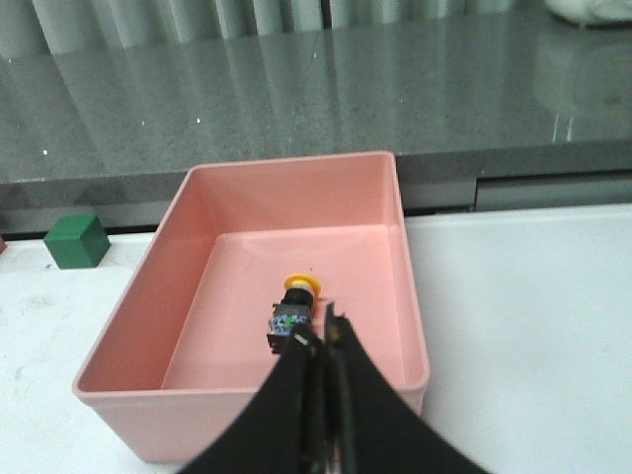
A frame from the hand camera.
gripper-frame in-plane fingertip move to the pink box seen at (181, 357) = Left: 13.0 cm, then down: 20.9 cm.
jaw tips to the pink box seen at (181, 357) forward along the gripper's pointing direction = 29.0 cm.
